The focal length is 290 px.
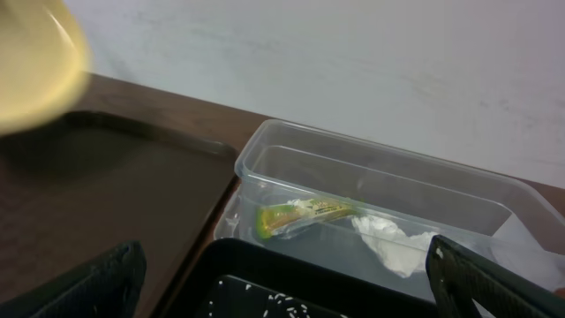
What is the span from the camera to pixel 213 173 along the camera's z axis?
0.403 meters

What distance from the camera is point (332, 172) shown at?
0.379 metres

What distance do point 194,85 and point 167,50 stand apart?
0.088 m

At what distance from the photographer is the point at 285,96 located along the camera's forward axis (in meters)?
0.597

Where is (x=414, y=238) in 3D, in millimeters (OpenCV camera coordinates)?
(123, 73, 260)

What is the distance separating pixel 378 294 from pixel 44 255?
0.974 ft

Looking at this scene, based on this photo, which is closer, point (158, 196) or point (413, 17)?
point (158, 196)

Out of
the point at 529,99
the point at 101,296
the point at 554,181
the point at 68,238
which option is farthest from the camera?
the point at 554,181

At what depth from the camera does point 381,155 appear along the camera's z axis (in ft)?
1.160

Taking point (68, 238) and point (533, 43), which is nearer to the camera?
point (68, 238)

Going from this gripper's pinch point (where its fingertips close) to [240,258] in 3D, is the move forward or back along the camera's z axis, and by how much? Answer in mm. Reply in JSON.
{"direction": "forward", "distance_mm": 171}

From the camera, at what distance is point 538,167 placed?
565 mm

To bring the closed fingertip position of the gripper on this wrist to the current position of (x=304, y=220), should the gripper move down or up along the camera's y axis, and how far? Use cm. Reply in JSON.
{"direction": "down", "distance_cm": 2.8}

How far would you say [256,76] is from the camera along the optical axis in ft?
1.930

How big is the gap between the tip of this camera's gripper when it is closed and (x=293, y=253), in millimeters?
215

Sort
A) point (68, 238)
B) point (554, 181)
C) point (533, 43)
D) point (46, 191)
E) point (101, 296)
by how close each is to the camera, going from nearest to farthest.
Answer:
1. point (101, 296)
2. point (68, 238)
3. point (46, 191)
4. point (533, 43)
5. point (554, 181)

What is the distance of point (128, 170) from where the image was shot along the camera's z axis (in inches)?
14.83

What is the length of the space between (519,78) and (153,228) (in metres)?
0.627

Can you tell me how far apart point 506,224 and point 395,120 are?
0.951 ft

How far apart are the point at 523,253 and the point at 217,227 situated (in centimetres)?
28.6

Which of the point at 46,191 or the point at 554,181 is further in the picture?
the point at 554,181

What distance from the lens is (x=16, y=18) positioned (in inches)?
12.73

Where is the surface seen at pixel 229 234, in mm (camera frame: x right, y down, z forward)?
(-54, 84, 313)

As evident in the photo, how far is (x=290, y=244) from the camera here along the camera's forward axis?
30.4 cm

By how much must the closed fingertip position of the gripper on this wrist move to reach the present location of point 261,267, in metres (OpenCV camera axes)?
(-0.017, 0.066, 0.169)

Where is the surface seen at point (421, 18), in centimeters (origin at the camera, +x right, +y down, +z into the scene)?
(24.2, -23.7, 48.6)

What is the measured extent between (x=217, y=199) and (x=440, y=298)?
0.968 ft
